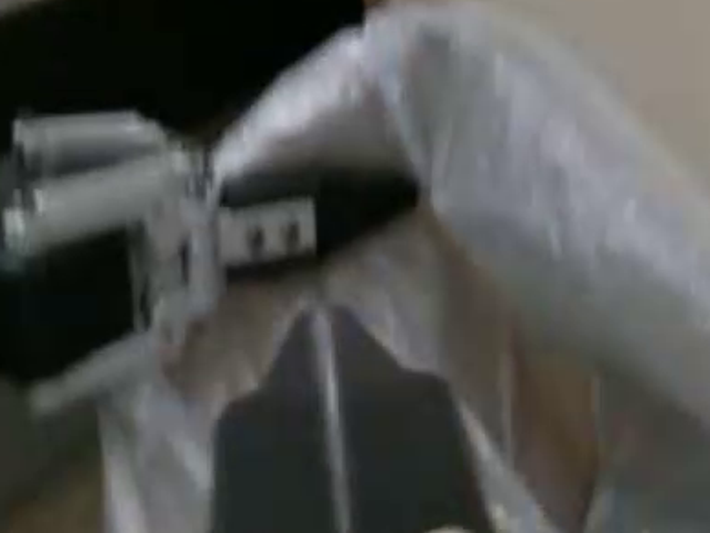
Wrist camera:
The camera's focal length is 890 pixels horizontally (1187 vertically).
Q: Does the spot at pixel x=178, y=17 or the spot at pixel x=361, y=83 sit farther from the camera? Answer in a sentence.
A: Of the two, the spot at pixel x=178, y=17 and the spot at pixel x=361, y=83, the farther is the spot at pixel x=178, y=17.
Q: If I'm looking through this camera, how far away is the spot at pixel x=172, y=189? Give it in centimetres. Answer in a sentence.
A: The distance from the camera to the spot at pixel x=172, y=189 is 22.5 cm.
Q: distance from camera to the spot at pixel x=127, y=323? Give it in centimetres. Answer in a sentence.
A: The range from the camera to the spot at pixel x=127, y=323 is 22.4 cm.
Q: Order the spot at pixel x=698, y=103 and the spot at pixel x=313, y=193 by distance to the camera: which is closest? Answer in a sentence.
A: In the comparison between the spot at pixel x=698, y=103 and the spot at pixel x=313, y=193, the closer to the camera is the spot at pixel x=313, y=193.
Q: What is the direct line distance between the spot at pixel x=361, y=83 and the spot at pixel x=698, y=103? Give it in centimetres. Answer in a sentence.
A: The straight-line distance between the spot at pixel x=361, y=83 and the spot at pixel x=698, y=103 is 23.0 cm.
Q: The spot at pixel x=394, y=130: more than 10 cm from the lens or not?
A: yes
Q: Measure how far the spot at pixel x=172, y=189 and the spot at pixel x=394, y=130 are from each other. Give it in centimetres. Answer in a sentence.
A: As the crow flies, the spot at pixel x=172, y=189 to the spot at pixel x=394, y=130 is 5.8 cm.
